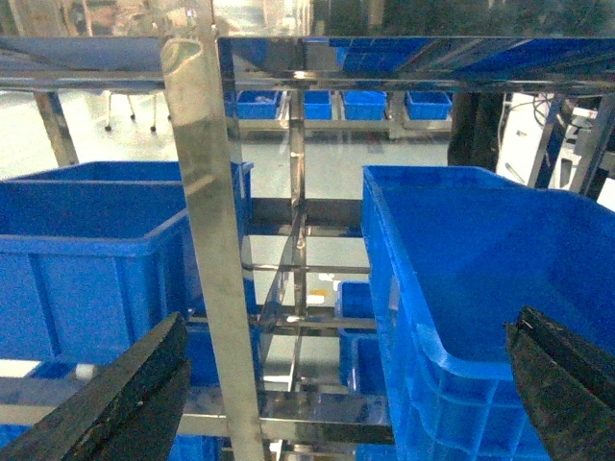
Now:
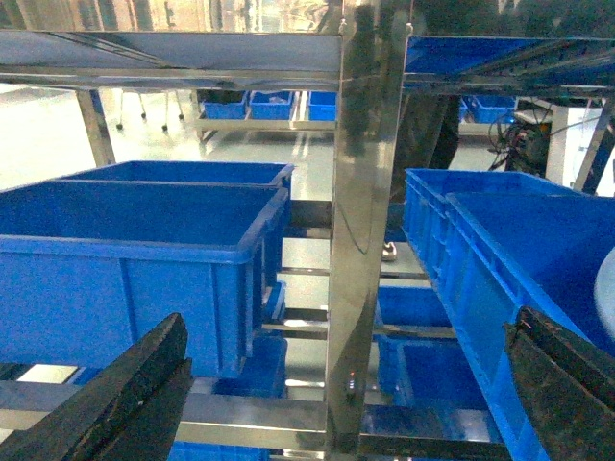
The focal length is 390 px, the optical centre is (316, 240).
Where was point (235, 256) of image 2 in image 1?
[136, 249]
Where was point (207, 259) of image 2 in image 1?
[108, 253]
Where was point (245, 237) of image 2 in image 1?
[153, 232]
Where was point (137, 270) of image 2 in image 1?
[49, 264]
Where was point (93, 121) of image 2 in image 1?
[54, 123]
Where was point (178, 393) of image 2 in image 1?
on the gripper
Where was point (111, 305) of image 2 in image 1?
[26, 299]
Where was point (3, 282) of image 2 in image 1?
out of view
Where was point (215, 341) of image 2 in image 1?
[126, 331]
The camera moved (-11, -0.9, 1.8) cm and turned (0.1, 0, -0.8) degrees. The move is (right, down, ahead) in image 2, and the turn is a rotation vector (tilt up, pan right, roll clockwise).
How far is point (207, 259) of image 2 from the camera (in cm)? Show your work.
In image 1: (108, 253)
Lens distortion: small
Corrected for the turn = (108, 253) rotated by (-0.1, 0, 0.8) degrees = (108, 251)
Shift in x = 108 − 207 = -99 px
Pixels from centre = 108 − 316 = -208 px
Depth = (focal length × move right − pixels from centre × move ahead) ÷ shift = (390 × (-11) − (-208) × 1.8) ÷ (-99) = (-4290 − (-374.4)) ÷ (-99) = -3915.6 ÷ (-99) = 39.6 cm
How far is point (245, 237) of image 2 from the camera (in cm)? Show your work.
In image 1: (153, 232)
Lens distortion: small
Corrected for the turn = (153, 232) rotated by (-0.1, 0, 0.8) degrees = (153, 230)
Shift in x = 153 − 245 = -92 px
Pixels from centre = 153 − 316 = -163 px
Depth = (focal length × move right − pixels from centre × move ahead) ÷ shift = (390 × (-11) − (-163) × 1.8) ÷ (-92) = (-4290 − (-293.4)) ÷ (-92) = -3996.6 ÷ (-92) = 43.4 cm
